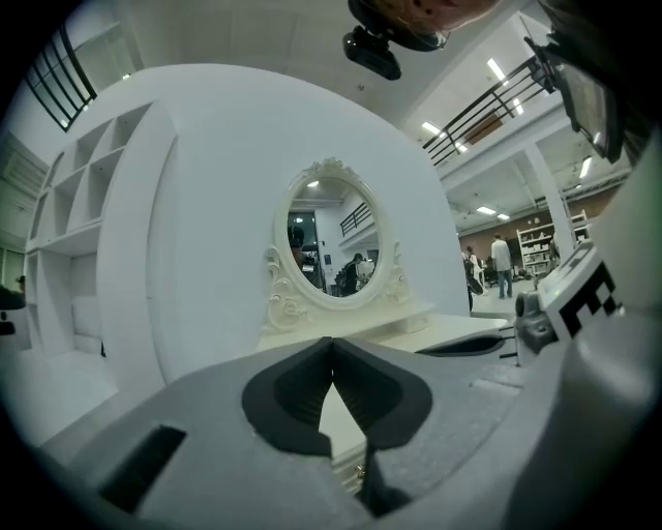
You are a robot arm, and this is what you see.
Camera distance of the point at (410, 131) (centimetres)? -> 350.6 cm
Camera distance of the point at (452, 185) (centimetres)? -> 273.2 cm
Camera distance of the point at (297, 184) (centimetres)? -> 63.5 cm
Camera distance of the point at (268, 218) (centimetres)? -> 60.5 cm
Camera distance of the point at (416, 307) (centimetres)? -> 63.8 cm
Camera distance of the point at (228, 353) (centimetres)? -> 48.0 cm
